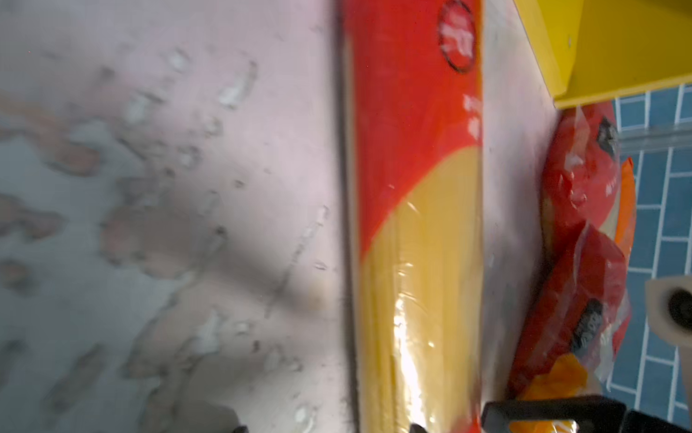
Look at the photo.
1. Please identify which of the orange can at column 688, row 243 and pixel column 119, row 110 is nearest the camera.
I don't see any orange can in this image.
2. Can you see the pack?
Yes.
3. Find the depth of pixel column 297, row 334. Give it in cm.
10.4 cm.
